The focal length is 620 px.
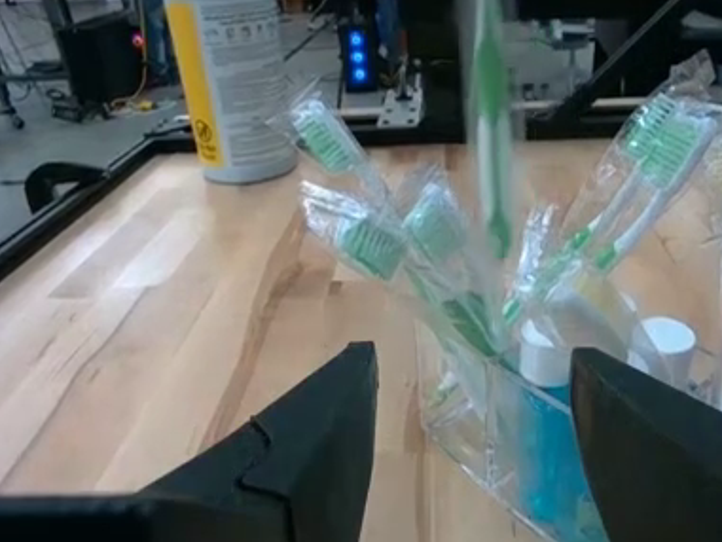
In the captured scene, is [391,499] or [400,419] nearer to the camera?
[391,499]

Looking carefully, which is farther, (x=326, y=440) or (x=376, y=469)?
(x=376, y=469)

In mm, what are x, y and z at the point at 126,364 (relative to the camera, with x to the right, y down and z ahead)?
(-124, 50, 339)

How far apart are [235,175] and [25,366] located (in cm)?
27.7

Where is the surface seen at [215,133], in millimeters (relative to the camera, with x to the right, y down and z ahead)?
(-130, -124, 564)

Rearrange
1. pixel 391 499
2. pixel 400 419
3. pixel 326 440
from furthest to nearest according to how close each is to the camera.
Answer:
pixel 400 419 → pixel 391 499 → pixel 326 440

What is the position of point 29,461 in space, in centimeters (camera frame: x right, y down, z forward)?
(-14.9, 8.6, 29.2)

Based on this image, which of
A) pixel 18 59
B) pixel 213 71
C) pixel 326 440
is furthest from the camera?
pixel 18 59

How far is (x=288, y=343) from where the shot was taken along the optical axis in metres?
0.34

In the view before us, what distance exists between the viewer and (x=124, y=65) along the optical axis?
11.523 feet

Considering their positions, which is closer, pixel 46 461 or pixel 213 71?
pixel 46 461

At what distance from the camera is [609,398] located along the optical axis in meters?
0.09

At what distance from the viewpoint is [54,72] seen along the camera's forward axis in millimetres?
3658

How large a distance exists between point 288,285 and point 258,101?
250 mm

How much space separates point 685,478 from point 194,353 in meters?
0.30

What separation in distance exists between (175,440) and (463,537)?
0.14m

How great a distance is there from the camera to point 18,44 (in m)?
3.77

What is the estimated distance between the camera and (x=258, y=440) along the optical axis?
0.238 feet

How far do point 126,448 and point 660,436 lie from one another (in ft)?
0.88

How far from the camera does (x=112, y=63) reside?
345.7 cm

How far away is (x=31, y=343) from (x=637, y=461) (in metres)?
0.36

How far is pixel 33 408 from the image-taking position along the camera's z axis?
32.1cm

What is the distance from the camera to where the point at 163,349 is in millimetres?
345
